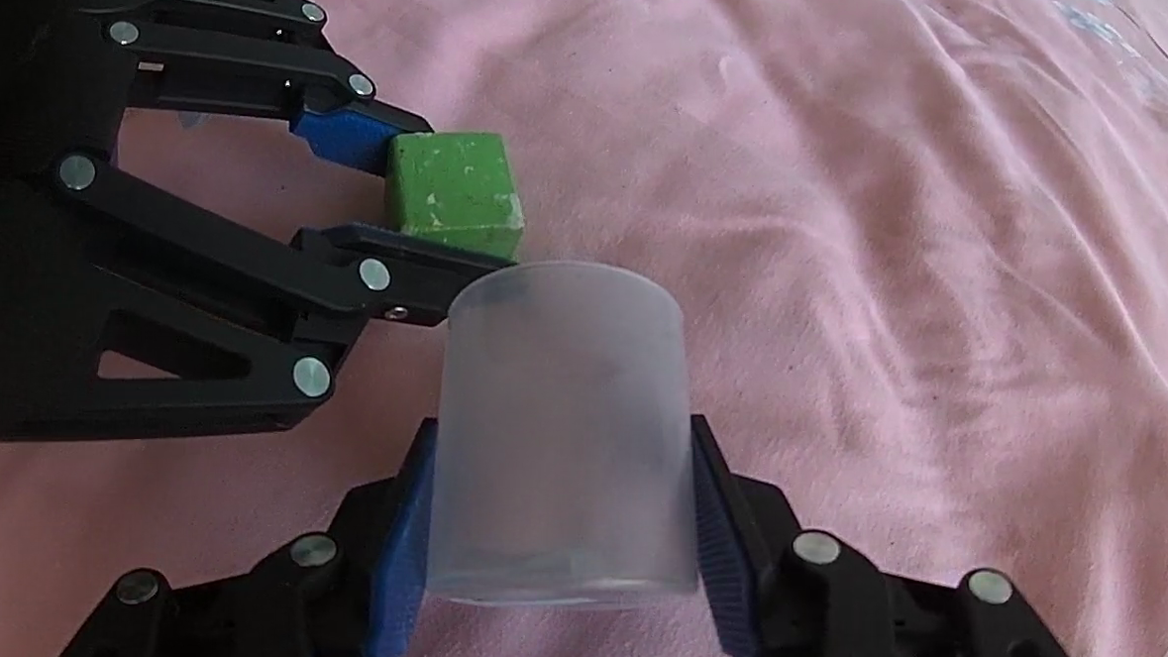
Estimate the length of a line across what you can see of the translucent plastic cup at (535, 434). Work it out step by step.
True span ~ 4.3 cm
Edge pixels: (437, 434), (690, 434)
Span in the image = 690 - 437 = 253 px
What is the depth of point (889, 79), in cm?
20.3
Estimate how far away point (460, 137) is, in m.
0.146
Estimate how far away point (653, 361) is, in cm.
10.4
